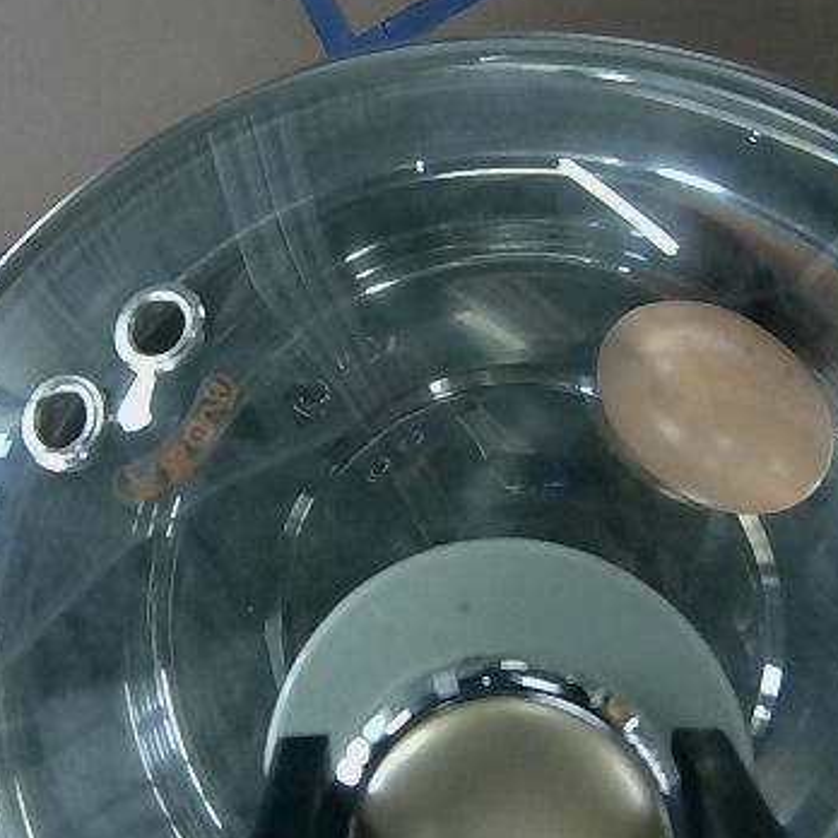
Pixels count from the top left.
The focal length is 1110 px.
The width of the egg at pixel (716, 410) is 57 millimetres.
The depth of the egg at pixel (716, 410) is 245 millimetres.
